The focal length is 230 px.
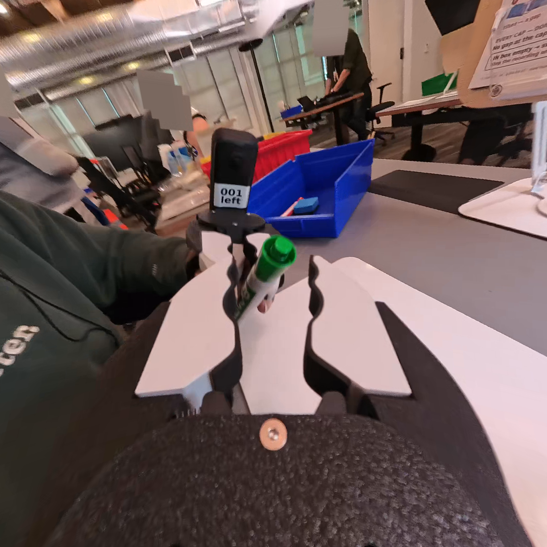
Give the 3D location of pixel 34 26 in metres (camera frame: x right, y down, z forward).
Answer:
(-3.774, -3.900, 3.625)

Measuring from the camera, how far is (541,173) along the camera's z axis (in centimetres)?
33.8

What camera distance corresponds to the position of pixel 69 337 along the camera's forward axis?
0.27 metres

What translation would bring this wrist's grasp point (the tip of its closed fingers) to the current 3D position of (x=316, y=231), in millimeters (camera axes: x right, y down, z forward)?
(81, -70, 283)

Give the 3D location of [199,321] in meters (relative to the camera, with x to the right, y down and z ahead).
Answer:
(-0.027, 0.017, 0.084)

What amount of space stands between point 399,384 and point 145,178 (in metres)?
4.42

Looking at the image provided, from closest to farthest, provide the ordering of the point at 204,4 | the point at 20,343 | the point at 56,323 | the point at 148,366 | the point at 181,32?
the point at 148,366
the point at 20,343
the point at 56,323
the point at 204,4
the point at 181,32

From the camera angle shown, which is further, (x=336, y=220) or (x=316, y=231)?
(x=316, y=231)

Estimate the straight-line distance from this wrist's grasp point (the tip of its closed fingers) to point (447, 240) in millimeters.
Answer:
317

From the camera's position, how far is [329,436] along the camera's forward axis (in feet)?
0.16

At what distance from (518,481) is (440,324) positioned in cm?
12.0

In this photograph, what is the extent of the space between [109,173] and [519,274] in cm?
441.0

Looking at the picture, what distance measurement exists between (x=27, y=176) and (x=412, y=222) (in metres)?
1.19

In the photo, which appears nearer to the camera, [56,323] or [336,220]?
[56,323]

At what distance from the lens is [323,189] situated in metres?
0.65

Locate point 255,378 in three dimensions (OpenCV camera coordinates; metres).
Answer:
(-0.019, 0.111, 0.243)

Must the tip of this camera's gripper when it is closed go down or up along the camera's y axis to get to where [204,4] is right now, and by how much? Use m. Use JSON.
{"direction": "up", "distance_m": 4.697}

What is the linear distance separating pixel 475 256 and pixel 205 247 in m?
0.33

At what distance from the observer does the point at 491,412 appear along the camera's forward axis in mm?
165

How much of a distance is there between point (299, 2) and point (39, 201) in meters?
5.86

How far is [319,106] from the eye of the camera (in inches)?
119.01

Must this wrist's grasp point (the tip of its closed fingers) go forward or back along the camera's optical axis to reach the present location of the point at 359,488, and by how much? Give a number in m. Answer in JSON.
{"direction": "back", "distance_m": 0.102}

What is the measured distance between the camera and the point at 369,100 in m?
3.36

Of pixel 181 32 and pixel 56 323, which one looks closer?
pixel 56 323

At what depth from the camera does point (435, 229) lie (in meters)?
0.36

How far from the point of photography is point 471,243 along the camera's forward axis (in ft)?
1.02

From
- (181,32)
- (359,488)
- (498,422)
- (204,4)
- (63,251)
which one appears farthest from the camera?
(181,32)
